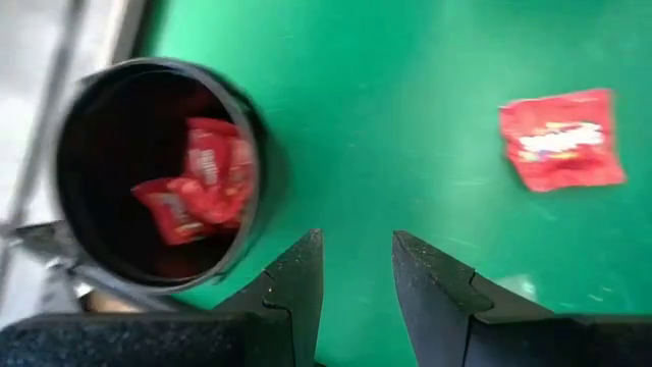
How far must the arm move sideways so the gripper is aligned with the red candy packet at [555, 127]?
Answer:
right 0.166 m
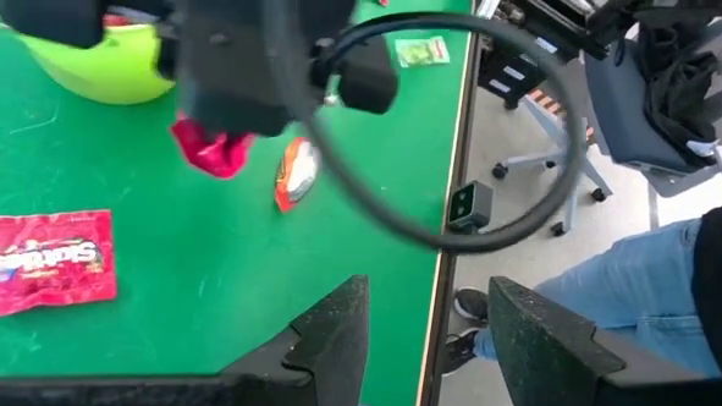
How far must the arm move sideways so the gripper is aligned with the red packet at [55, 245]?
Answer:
left 0.263 m
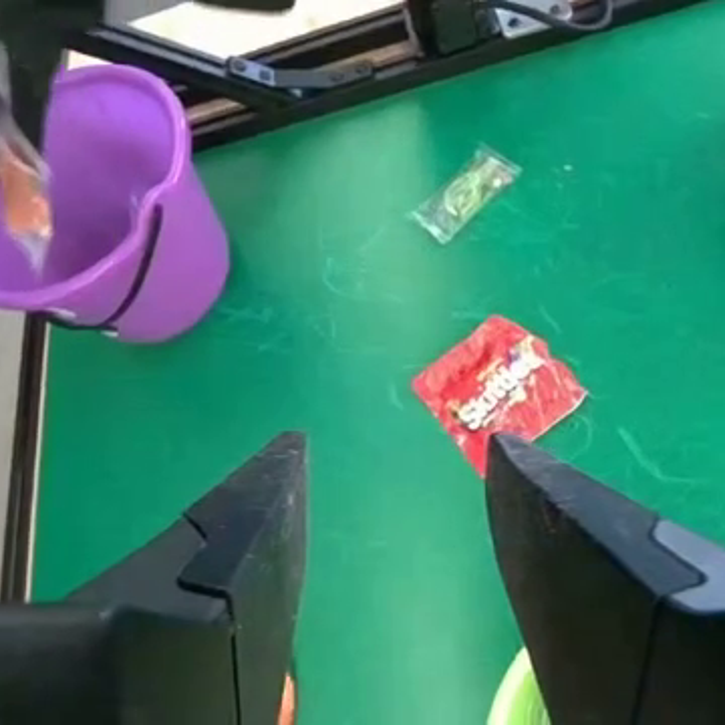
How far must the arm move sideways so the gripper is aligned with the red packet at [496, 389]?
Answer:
right 0.075 m
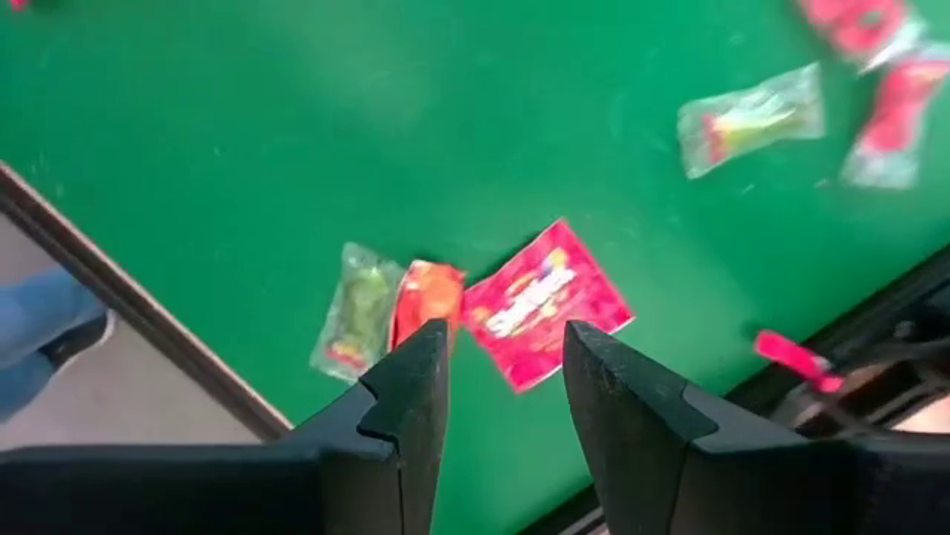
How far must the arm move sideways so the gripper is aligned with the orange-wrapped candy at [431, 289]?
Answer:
left 0.034 m
